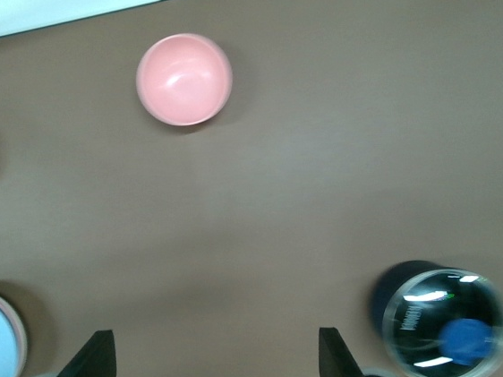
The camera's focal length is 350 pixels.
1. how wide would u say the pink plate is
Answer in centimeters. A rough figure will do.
15 cm
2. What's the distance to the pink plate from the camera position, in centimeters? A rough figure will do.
56 cm
